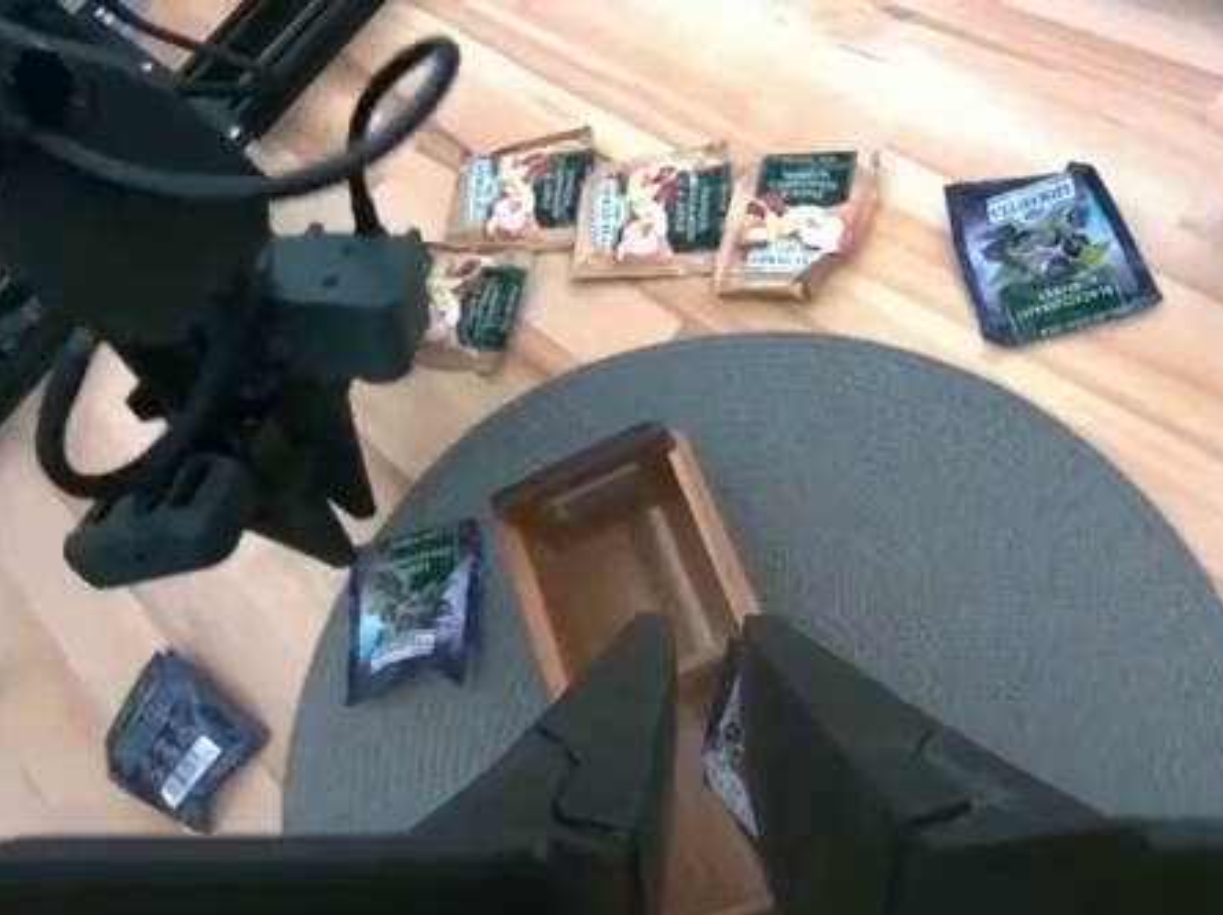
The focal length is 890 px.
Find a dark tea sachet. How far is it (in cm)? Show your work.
Position in the image: (185, 737)
Opposite edges: (145, 800), (217, 685)
Apparent size = sqrt((217 - 145)^2 + (800 - 685)^2) = 136 px
Physical size ≈ 5.7 cm
Distance from the camera = focal length * physical size / apparent size = 890 * 5.7 / 136 = 37.3 cm
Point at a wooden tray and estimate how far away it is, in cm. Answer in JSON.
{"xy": [614, 531], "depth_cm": 36.8}
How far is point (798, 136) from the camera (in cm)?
41.8
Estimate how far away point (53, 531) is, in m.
0.478
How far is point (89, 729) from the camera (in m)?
0.427
